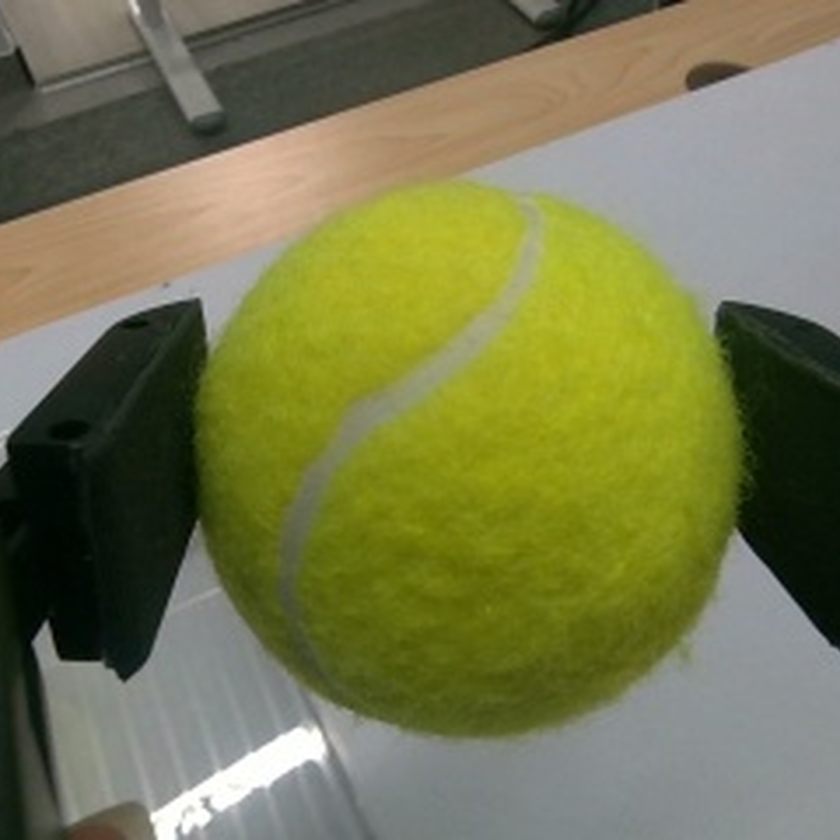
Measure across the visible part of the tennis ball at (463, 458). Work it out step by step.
Physical size ≈ 6.6 cm
Endpoints: (201, 458), (740, 458)
Apparent size = 740 − 201 = 539 px
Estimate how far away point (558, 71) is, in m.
0.460
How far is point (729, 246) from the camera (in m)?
0.345
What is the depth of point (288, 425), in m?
0.084
